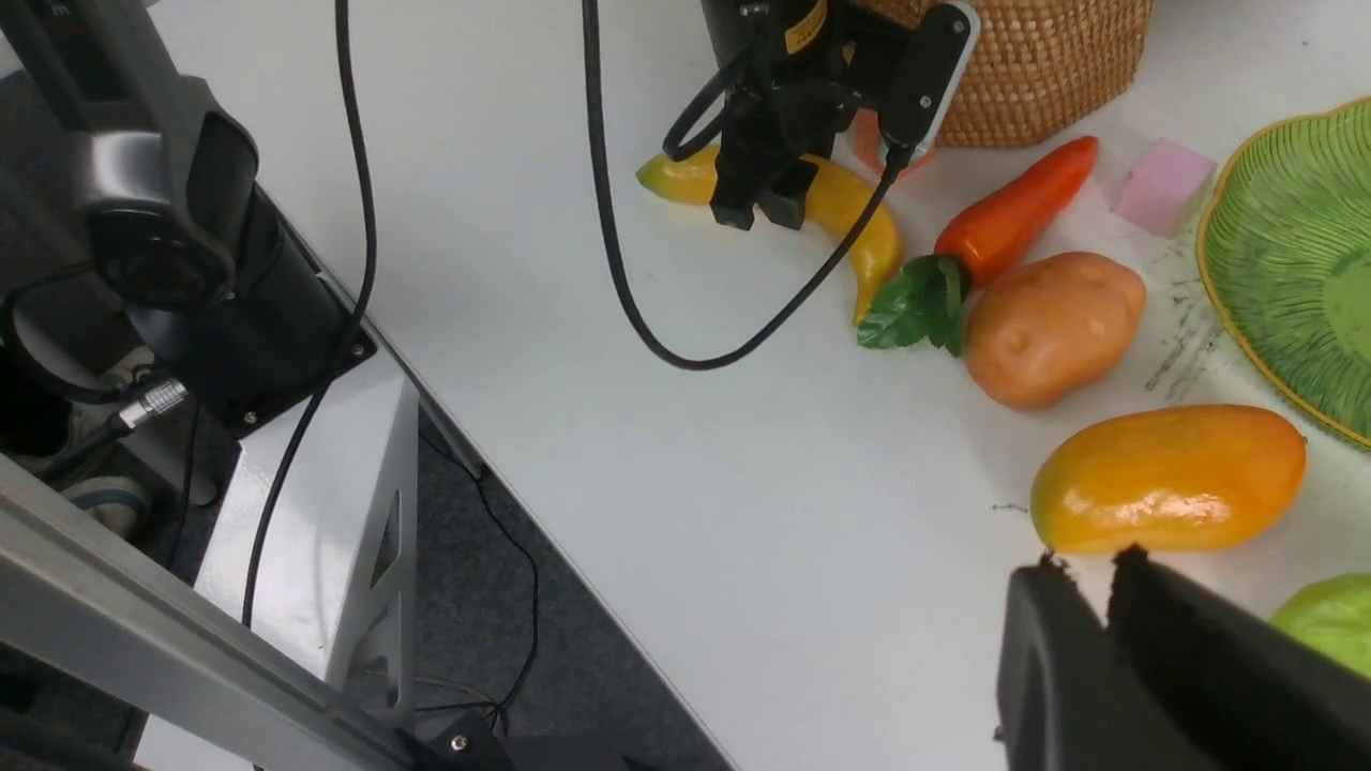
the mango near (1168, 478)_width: 2.5 in
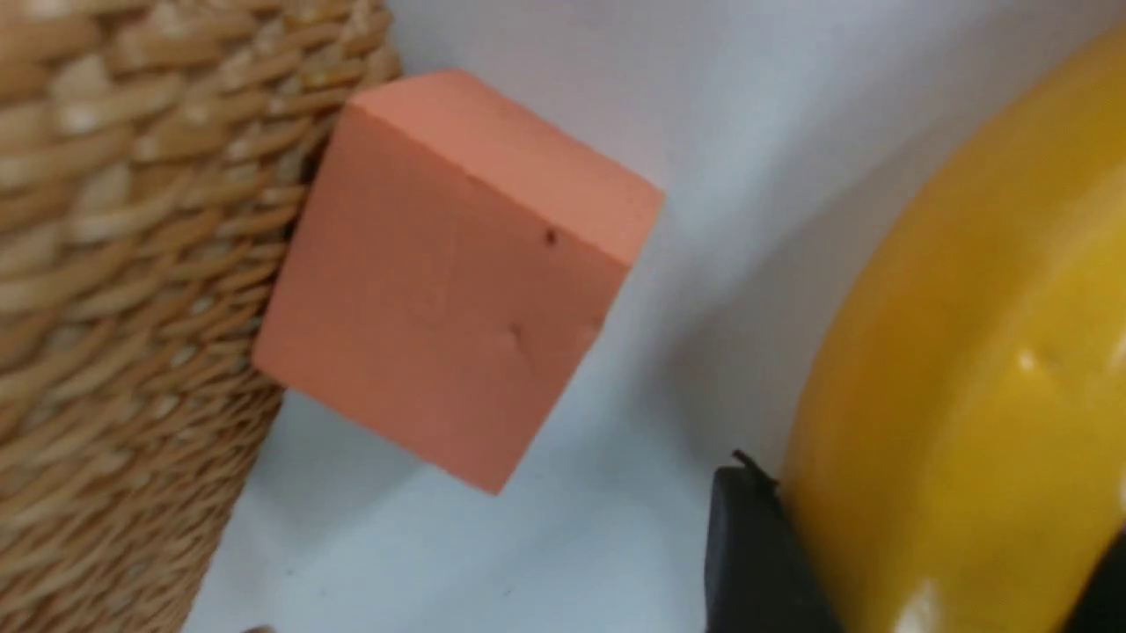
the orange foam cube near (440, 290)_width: 1.3 in
